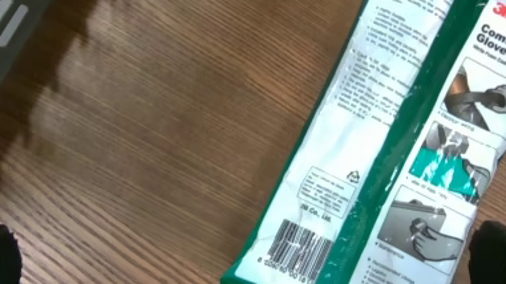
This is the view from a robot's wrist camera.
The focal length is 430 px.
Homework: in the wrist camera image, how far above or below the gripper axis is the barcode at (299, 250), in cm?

down: 13.1 centimeters

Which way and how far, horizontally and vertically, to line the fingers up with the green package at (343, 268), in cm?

right: 6.1 centimeters, then down: 14.4 centimeters

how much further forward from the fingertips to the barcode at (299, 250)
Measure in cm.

12.8 centimeters

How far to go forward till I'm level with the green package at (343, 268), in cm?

12.4 centimeters

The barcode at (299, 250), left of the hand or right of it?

right

